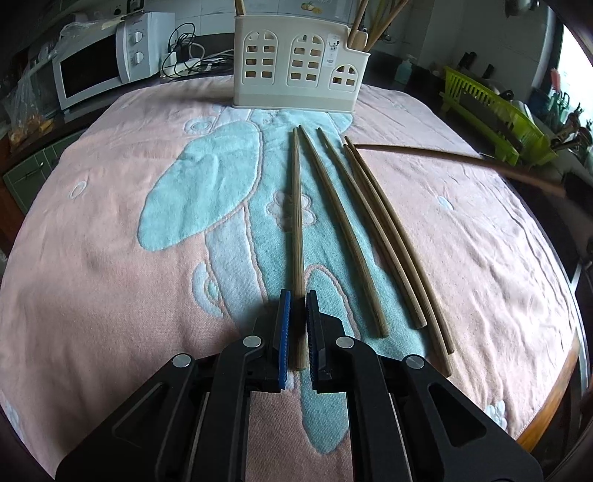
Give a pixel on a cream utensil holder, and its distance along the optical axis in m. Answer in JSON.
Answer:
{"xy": [300, 63], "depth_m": 0.242}

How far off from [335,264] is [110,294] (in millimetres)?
152

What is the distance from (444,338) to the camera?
12.1cm

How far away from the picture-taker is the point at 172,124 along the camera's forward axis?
23.8 centimetres

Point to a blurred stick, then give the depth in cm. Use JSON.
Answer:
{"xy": [463, 159], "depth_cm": 30.2}

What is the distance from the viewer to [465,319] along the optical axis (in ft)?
0.432

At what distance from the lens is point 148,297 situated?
0.370ft

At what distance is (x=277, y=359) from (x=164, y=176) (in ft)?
0.605

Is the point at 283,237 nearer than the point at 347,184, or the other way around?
the point at 283,237

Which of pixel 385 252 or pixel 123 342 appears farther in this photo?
pixel 385 252

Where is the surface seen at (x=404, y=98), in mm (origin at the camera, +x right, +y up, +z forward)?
(283, 381, 481)

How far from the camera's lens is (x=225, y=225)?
155 mm

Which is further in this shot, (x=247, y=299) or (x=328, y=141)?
(x=328, y=141)

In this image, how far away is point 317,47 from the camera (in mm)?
222

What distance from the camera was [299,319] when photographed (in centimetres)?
12.0

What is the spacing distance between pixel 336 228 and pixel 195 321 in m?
0.114

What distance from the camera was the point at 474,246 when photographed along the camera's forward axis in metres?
0.178

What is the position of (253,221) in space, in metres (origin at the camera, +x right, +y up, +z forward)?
(-0.032, 0.013, 0.161)

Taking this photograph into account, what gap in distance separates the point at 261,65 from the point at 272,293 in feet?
0.937

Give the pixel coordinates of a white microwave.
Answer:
(93,67)
